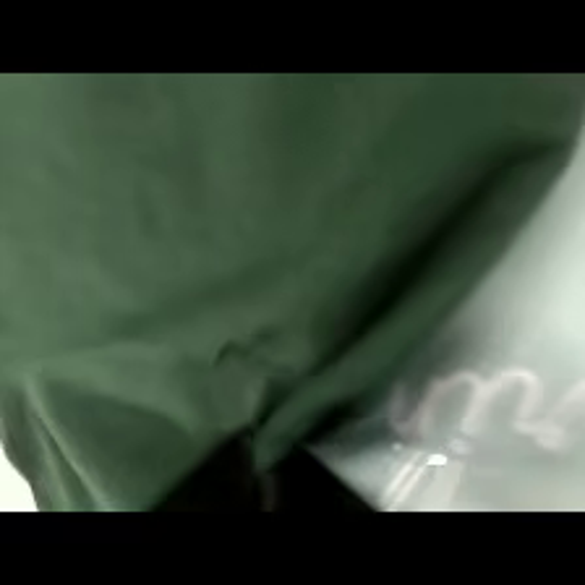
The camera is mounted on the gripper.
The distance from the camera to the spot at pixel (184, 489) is 142 mm.
